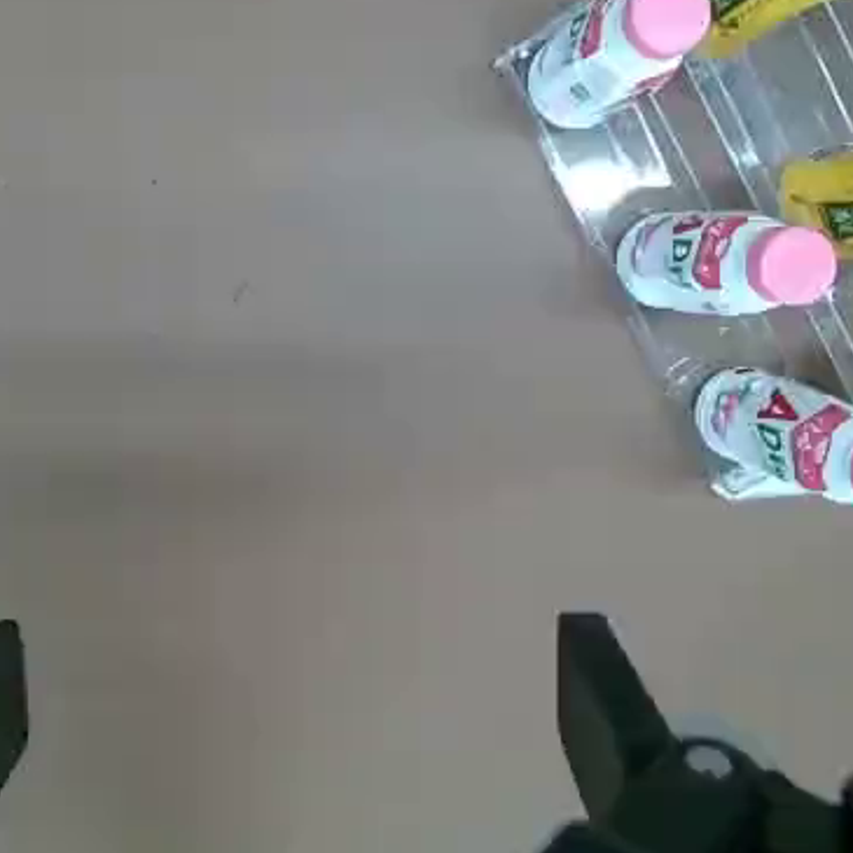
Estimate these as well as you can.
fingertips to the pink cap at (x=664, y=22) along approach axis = 30.2 cm
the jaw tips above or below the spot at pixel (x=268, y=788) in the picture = above
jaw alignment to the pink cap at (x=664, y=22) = 16.0 cm right, then 15.8 cm up
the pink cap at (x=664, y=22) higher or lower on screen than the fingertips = higher
